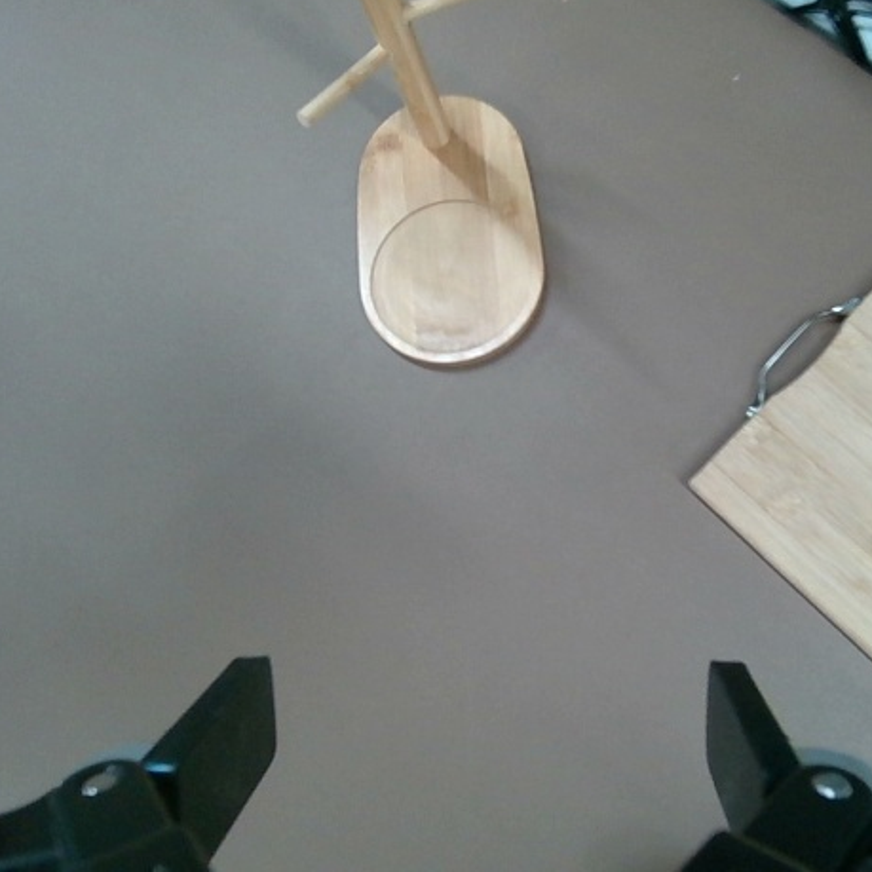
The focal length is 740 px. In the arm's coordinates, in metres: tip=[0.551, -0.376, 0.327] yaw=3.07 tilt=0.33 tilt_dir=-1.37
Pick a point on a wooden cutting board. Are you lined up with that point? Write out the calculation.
Wooden cutting board: pixel (815, 481)
Where the gripper would land: (570, 632)
Offset right in the image ≈ 0.162 m
Offset up in the image ≈ 0.093 m
Image right, in the arm's axes = (cos(yaw), sin(yaw)) = (cos(3.07), sin(3.07)) = (-0.997, 0.072)
Image up, in the arm's axes = (-sin(yaw), cos(yaw)) = (-0.072, -0.997)
Move = offset right × image right + offset up × image up = 0.162 × (-0.997, 0.072) + 0.093 × (-0.072, -0.997) = (-0.168, -0.081) m
Goal = tip + move = (0.551, -0.376) + (-0.168, -0.081) = (0.383, -0.457) m
Length of the move = √((-0.168)² + (-0.081)²) = 0.187 m
Lined up (within 0.02 m)? 0.187 ≥ 0.02, so no
